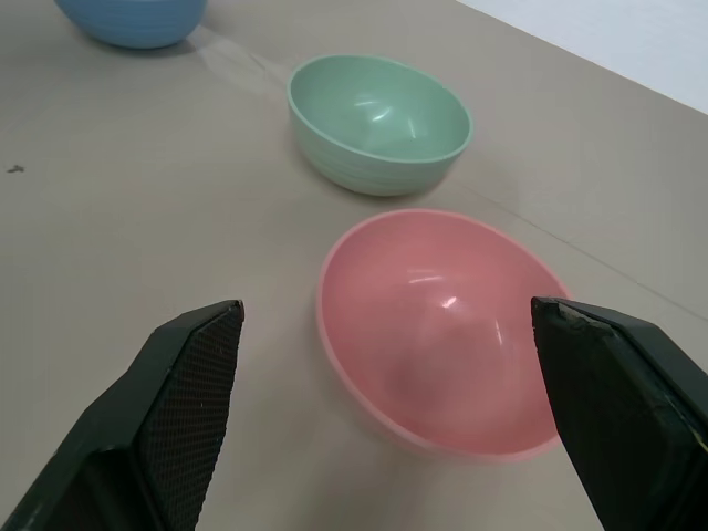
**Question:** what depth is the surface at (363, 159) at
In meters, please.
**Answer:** Roughly 0.268 m from the viewpoint.

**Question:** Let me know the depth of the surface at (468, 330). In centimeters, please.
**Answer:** Depth: 25.2 cm.

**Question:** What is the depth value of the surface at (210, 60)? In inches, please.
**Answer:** Looks like 15.5 in.

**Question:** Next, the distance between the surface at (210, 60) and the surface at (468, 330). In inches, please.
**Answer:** Roughly 13.0 in.

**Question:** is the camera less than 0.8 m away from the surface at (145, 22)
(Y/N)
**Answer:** Y

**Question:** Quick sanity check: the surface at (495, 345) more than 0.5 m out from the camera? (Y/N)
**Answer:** N

